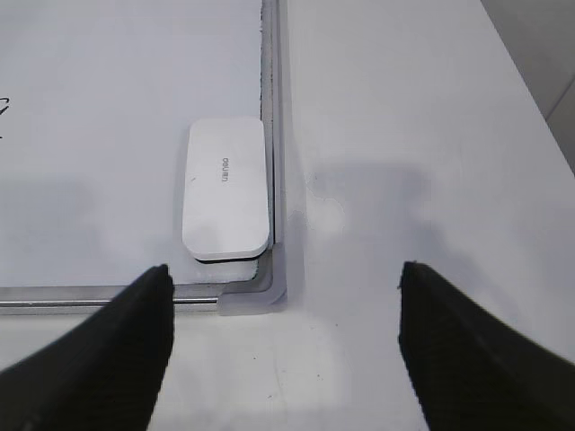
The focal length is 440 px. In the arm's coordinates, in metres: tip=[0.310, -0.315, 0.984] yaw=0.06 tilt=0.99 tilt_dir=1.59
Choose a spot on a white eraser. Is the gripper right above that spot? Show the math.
White eraser: at (226, 219)
Going straight down, the gripper lands at: (263, 395)
Offset right in the image ≈ -0.028 m
Offset up in the image ≈ 0.112 m
Image right, in the arm's axes = (cos(yaw), sin(yaw)) = (cos(0.06), sin(0.06)) = (0.998, 0.060)
Image up, in the arm's axes = (-sin(yaw), cos(yaw)) = (-0.060, 0.998)
Move = offset right × image right + offset up × image up = -0.028 × (0.998, 0.060) + 0.112 × (-0.060, 0.998) = (-0.035, 0.110) m
New position = tip + move = (0.310, -0.315) + (-0.035, 0.110) = (0.275, -0.205) m
Length of the move = √((-0.035)² + 0.110²) = 0.115 m
Lined up (within 0.02 m)? 0.115 ≥ 0.02, so no
